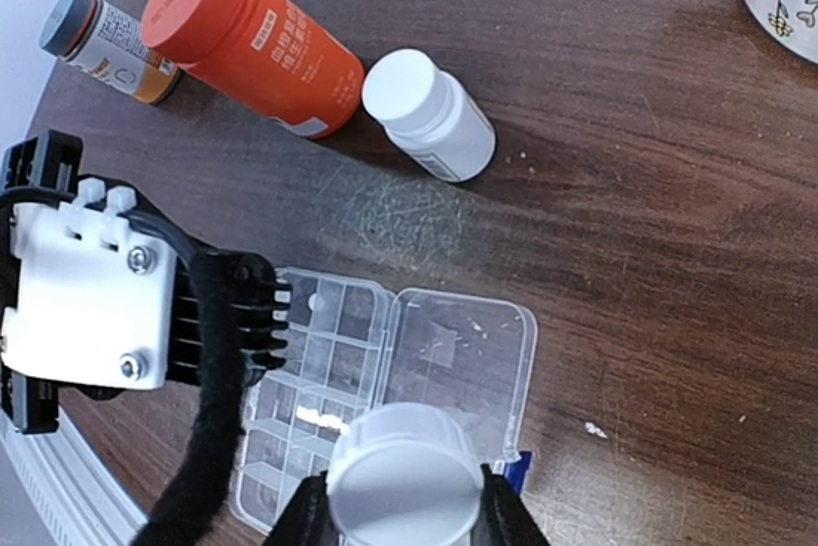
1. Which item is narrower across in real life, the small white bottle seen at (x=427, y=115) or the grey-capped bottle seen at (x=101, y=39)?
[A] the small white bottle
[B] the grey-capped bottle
[A]
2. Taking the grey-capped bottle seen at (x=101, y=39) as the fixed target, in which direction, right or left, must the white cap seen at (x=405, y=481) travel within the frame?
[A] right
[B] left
[B]
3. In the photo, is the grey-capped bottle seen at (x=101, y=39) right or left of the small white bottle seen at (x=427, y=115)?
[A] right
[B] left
[B]
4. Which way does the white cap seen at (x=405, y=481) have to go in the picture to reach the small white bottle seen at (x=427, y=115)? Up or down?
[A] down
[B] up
[B]
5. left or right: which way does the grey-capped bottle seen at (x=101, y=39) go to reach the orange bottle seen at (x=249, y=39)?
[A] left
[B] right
[B]
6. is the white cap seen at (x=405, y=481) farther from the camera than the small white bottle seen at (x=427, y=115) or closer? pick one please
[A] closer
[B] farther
[A]
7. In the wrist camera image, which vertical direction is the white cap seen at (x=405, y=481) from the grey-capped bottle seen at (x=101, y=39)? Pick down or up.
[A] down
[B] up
[A]
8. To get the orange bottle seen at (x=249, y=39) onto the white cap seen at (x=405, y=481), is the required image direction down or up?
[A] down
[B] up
[A]
